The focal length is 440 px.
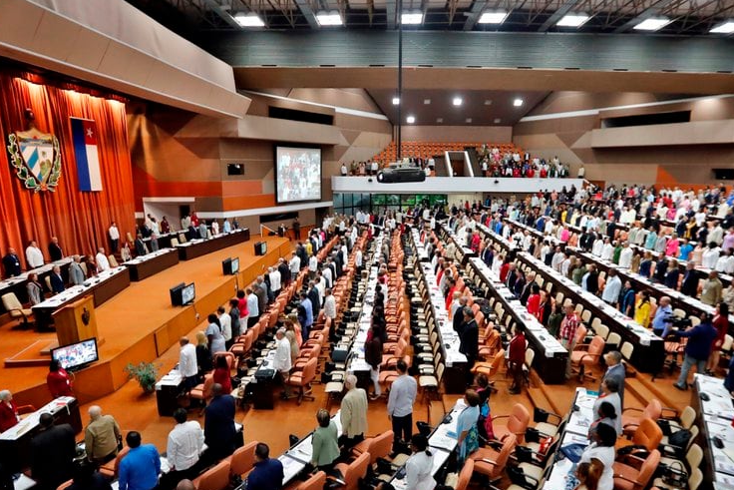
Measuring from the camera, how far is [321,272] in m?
14.2

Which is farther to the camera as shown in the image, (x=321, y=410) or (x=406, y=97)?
(x=406, y=97)

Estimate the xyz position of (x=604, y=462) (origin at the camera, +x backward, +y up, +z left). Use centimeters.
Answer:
(-420, -221, -242)

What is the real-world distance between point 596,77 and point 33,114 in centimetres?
2037

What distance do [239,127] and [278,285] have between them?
11.1m

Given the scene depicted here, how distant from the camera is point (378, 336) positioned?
8716 mm

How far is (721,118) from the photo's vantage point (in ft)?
74.7

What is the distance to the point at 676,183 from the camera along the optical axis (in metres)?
25.2

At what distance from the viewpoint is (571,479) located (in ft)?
15.4

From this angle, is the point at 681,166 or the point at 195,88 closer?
the point at 195,88

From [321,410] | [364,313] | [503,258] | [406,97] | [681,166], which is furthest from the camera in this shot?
[406,97]

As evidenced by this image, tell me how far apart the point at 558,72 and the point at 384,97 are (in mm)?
15887

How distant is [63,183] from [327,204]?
16.6 meters

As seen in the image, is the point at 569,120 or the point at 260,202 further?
the point at 569,120

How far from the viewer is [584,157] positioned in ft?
101

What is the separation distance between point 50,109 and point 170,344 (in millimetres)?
9355

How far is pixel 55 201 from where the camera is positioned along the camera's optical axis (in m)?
15.5

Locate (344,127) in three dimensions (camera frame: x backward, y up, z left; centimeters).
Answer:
(-3135, 800, 140)

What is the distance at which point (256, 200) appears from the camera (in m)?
25.2

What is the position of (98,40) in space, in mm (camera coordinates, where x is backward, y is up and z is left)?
(-11824, 4967, 6525)

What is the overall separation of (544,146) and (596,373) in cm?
2786

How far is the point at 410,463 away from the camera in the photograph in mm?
4509

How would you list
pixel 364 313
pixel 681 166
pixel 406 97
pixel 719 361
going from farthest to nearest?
pixel 406 97 > pixel 681 166 > pixel 364 313 > pixel 719 361
